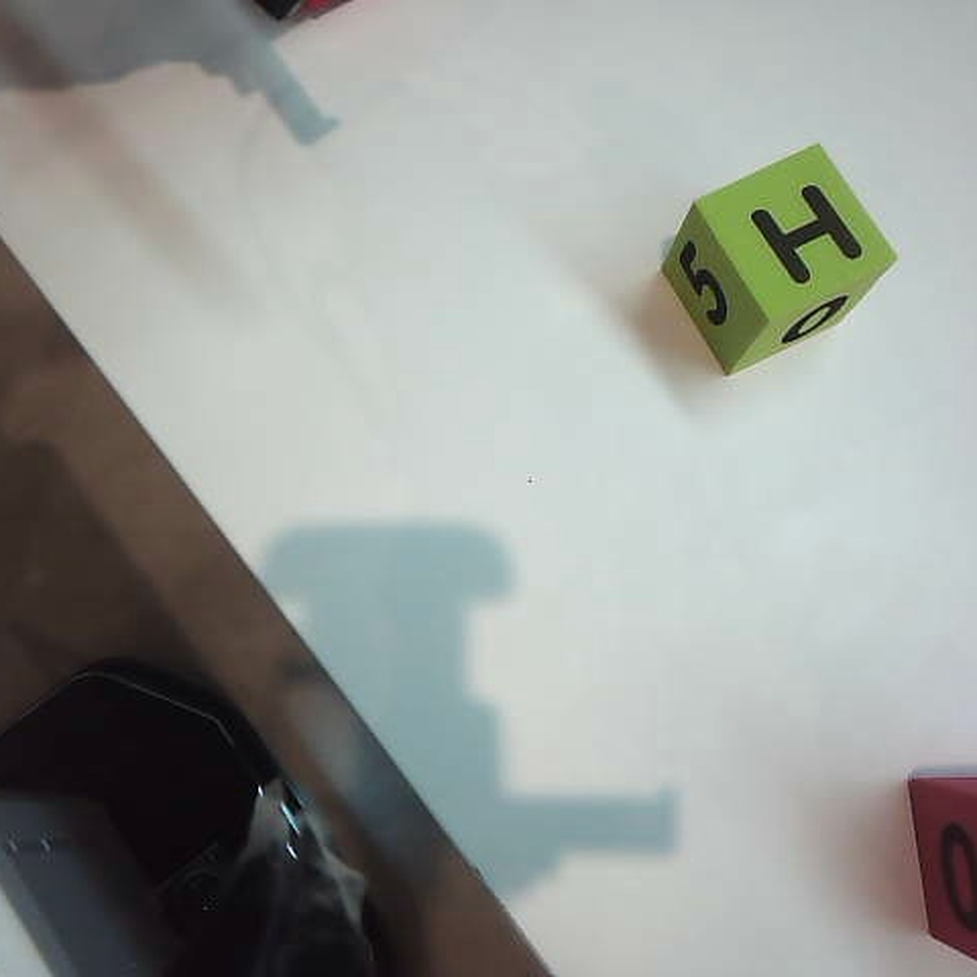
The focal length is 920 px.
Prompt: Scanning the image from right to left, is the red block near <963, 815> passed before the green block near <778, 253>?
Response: Yes.

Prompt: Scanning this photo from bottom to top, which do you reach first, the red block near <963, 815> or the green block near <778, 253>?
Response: The red block.

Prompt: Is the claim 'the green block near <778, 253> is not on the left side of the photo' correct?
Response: Yes.

